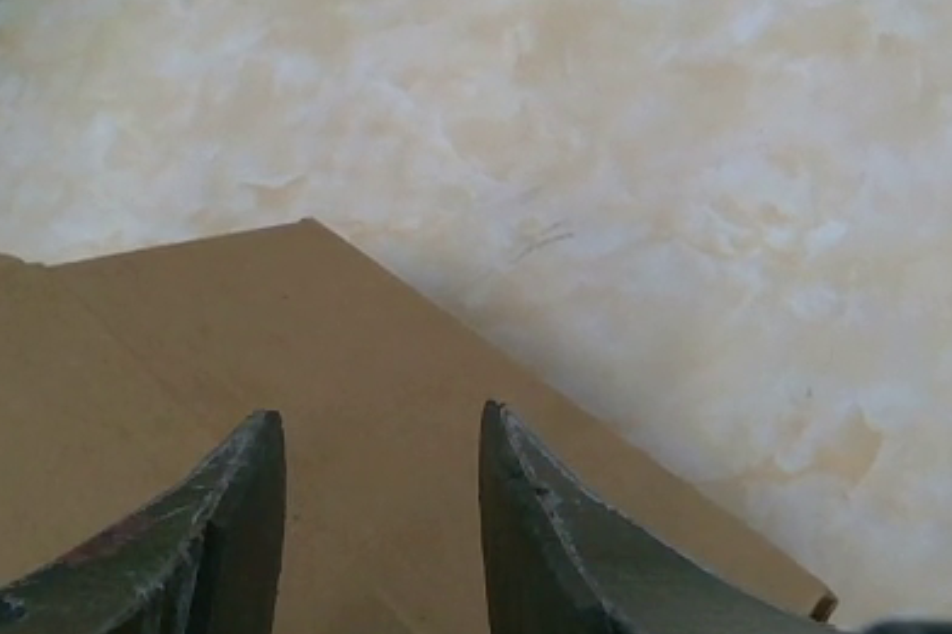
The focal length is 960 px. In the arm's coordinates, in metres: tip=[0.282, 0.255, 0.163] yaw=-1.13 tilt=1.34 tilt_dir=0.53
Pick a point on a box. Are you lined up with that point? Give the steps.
Box: at (44, 399)
Going straight down, the gripper lands at: (562, 582)
Offset right in the picture ≈ -0.077 m
Offset up in the picture ≈ 0.017 m
Picture right, in the arm's axes = (cos(yaw), sin(yaw)) = (cos(-1.13), sin(-1.13)) = (0.427, -0.904)
Picture up, in the arm's axes = (-sin(yaw), cos(yaw)) = (0.904, 0.427)
Move = offset right * picture right + offset up * picture up = -0.077 * (0.427, -0.904) + 0.017 * (0.904, 0.427) = (-0.018, 0.077) m
New position = tip + move = (0.282, 0.255) + (-0.018, 0.077) = (0.264, 0.332) m
Distance to move = sqrt((-0.018)^2 + 0.077^2) = 0.079 m
Lined up (within 0.02 m)? 0.079 >= 0.02, so no
